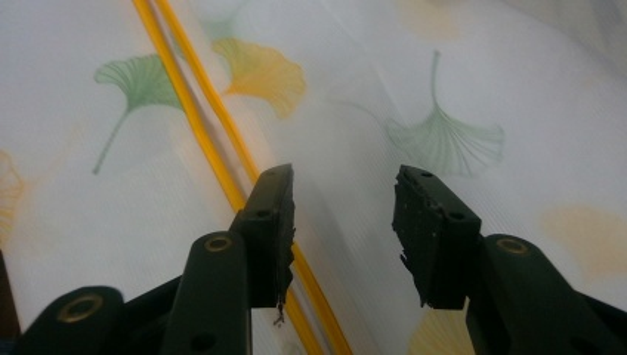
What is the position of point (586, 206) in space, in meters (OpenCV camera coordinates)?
(0.126, 0.014, 0.147)

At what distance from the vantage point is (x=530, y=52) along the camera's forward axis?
6.69 inches

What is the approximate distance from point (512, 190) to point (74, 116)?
8.04 inches

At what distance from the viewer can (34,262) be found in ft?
0.419

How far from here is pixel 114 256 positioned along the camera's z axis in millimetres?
130

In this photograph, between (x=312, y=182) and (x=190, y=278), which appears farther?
(x=312, y=182)

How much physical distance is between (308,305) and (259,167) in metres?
0.061

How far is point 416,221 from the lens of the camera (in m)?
0.087

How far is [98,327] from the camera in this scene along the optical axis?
0.051 metres

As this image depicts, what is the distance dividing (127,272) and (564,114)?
21.4 centimetres

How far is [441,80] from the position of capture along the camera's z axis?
0.162 metres

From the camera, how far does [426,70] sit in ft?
0.535

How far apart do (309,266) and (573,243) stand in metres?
0.118

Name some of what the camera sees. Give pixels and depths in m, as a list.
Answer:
- orange zipper [216,166]: 0.142 m

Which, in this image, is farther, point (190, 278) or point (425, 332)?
point (425, 332)

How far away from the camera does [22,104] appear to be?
147mm

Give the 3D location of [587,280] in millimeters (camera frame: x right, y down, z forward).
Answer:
(119, 45, 139)

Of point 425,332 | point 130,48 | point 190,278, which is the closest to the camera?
point 190,278
